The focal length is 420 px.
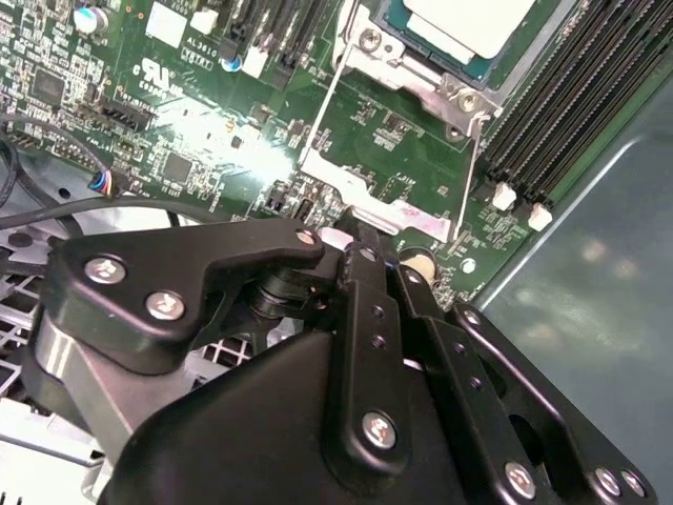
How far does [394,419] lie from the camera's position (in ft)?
0.216

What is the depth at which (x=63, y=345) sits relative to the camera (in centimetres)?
6.8

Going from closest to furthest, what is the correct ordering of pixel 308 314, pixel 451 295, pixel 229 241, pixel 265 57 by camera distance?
pixel 229 241 → pixel 308 314 → pixel 265 57 → pixel 451 295

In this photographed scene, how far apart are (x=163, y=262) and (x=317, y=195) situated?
12.4cm

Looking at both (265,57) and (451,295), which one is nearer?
(265,57)

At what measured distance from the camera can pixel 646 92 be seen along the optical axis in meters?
0.173

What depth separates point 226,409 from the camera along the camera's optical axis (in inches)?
2.43

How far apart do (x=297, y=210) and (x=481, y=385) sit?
13.4 cm

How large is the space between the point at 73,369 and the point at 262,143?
135 millimetres

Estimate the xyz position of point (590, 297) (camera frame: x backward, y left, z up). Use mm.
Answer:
(-176, -109, -20)

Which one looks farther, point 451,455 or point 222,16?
point 222,16

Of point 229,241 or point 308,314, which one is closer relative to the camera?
point 229,241

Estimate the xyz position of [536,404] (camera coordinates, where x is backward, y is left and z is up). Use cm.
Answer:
(-9.8, -4.8, -3.7)

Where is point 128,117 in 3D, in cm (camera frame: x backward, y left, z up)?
(-17.5, 8.7, 5.6)

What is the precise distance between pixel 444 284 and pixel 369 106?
0.332ft

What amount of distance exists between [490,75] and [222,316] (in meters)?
0.144

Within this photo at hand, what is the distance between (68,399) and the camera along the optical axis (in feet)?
0.243

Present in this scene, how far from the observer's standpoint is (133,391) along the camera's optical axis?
0.065m

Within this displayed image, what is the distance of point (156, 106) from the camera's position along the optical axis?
177 mm

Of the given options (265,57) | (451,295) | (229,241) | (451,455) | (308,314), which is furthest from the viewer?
(451,295)

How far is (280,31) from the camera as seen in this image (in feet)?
0.523

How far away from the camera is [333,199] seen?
19.8cm

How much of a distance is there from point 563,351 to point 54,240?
0.267 m
